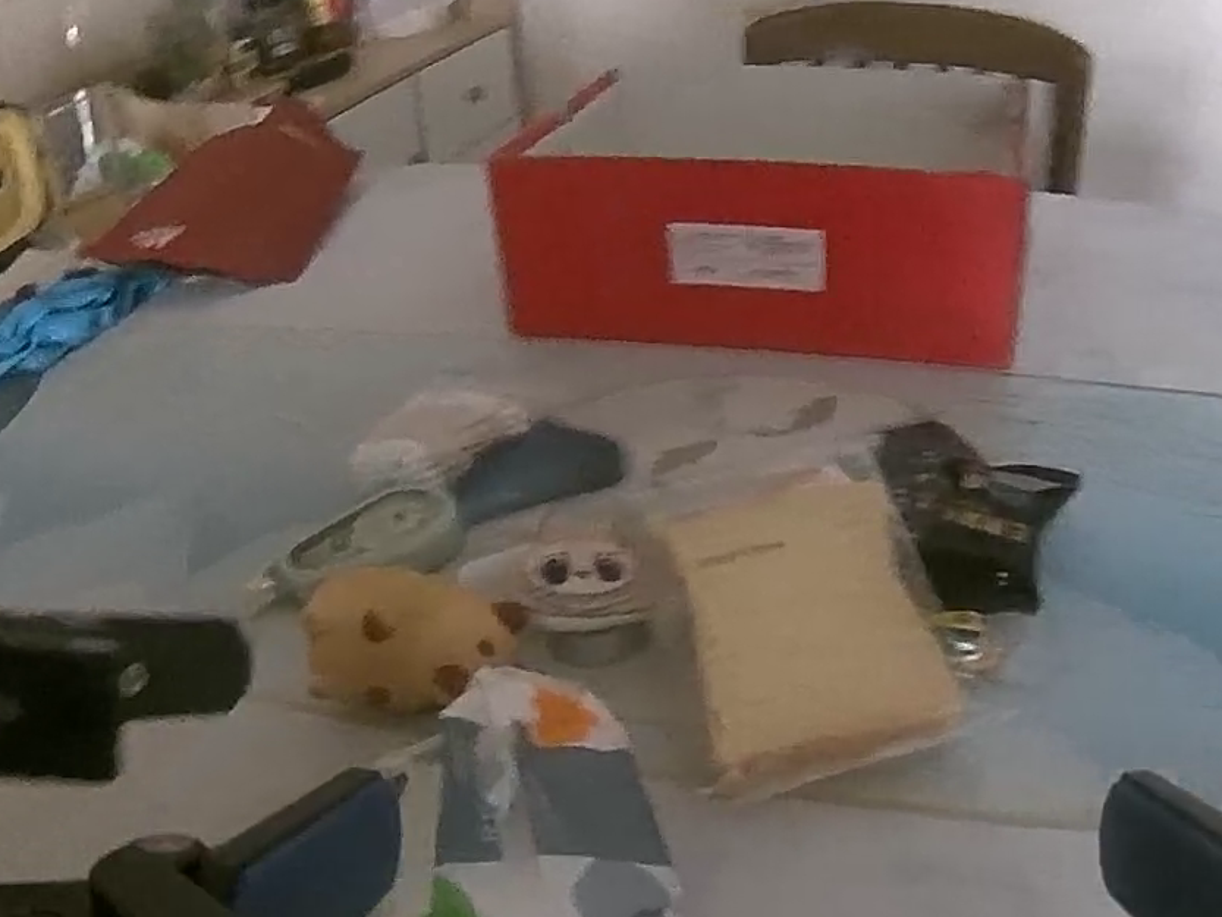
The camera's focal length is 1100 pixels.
What's the distance to the dark packet near (971, 508) from the camera position, in inches? Answer: 16.1 inches
I'm about to grab the tan packet near (803, 640). How wide is it, in inches? Answer: 2.9 inches
Which is farther out, the small owl-faced toy or the white-green pouch? Answer: the small owl-faced toy
Identify whichever of the yellow plush animal and the open red box lies farther from the camera. Answer: the open red box
